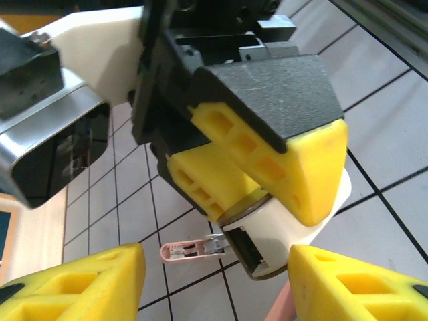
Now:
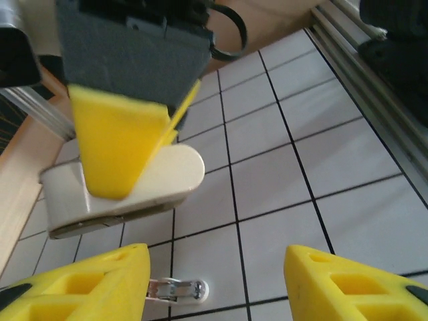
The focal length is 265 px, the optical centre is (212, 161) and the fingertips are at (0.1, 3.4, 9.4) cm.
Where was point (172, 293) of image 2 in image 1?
[218, 247]
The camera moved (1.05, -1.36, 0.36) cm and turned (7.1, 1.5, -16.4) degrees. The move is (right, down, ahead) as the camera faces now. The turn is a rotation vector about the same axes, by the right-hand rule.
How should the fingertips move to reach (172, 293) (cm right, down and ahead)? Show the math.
In image 1: (218, 247)
Lens distortion: small, but the shift is too small to rely on once the turn is undone
Estimated depth ≈ 30.6 cm
Right of the camera ≈ -4.6 cm
Down from the camera ≈ 15.4 cm
Offset = (right, down, depth) − fingertips = (-4.6, 15.4, 30.6) − (0.1, 3.4, 9.4) = (-4.7, 12.0, 21.2) cm
Would closing now pinch that exact spot? no
